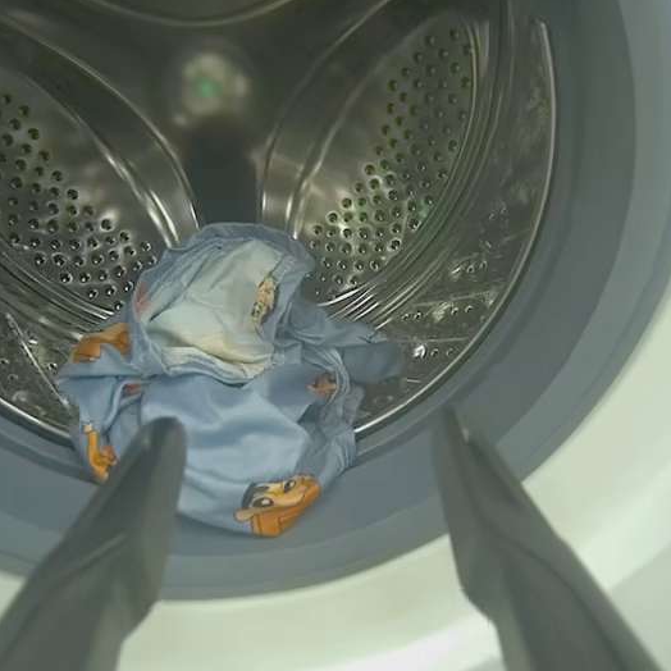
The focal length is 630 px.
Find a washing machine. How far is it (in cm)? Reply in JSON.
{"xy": [635, 113], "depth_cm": 19.7}
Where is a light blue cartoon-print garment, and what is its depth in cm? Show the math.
Location: (226, 356)
Edge pixels: (131, 295), (325, 489)
Size in pixels = √((325 - 131)² + (489 - 295)²) = 274 px
Physical size ≈ 13.7 cm
Depth = focal length · physical size / size in pixels = 630 · 13.7 / 274 = 31.5 cm
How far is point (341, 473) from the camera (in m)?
0.288
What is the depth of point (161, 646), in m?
0.290
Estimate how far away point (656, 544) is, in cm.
28.5
